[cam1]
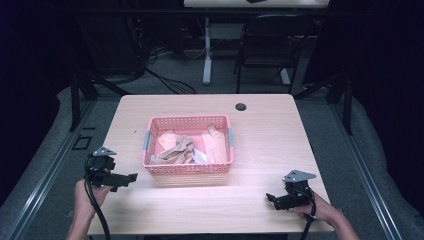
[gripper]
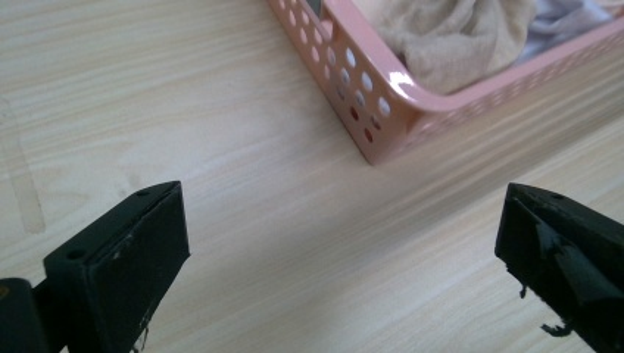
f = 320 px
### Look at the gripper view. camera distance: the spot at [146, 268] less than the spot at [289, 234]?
Yep

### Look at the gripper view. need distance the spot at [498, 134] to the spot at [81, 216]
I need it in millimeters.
Approx. 258 millimetres

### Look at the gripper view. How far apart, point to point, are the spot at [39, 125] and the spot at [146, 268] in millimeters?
Approx. 172 millimetres

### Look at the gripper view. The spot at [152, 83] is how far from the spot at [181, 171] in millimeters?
Approx. 64 millimetres

